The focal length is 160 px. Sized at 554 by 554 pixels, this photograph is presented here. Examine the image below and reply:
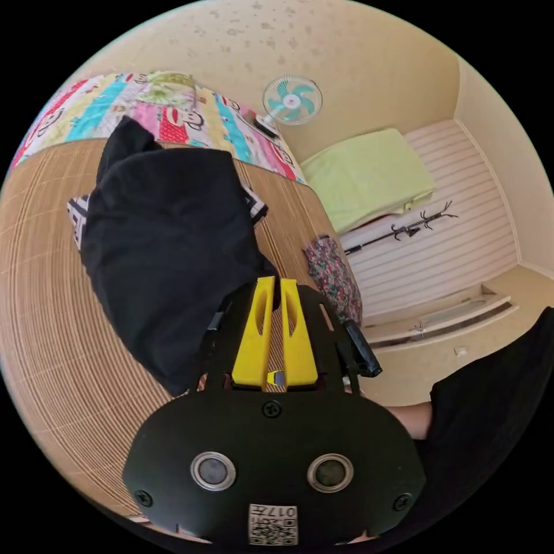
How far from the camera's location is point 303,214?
74.8cm

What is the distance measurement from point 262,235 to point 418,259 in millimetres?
2054

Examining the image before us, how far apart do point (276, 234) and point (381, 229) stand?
1.772 meters

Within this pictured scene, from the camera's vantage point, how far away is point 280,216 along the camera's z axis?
593mm

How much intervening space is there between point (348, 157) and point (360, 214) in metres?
0.702

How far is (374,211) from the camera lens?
1.464m

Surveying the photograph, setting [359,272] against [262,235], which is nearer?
[262,235]

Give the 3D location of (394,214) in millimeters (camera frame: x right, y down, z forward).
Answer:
(1367, -794, 1559)

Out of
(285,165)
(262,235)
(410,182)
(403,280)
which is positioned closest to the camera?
(262,235)

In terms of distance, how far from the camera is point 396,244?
166.9 centimetres

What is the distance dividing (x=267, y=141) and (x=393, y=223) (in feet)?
5.440

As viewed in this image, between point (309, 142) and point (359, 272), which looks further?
point (359, 272)

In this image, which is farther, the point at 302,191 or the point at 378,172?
the point at 378,172

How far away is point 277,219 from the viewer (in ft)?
1.895

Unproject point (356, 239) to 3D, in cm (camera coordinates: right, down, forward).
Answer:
(98.6, -54.1, 191.0)

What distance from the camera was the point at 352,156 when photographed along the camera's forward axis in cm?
140.6

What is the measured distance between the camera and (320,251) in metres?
0.670

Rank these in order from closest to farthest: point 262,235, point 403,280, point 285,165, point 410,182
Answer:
1. point 262,235
2. point 285,165
3. point 410,182
4. point 403,280

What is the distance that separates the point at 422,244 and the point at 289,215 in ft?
6.176

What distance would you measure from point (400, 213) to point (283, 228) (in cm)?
179.8

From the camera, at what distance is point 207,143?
16.69 inches

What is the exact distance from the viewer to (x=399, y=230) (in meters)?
1.528

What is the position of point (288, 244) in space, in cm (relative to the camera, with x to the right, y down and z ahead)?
(2.9, -13.0, 57.2)
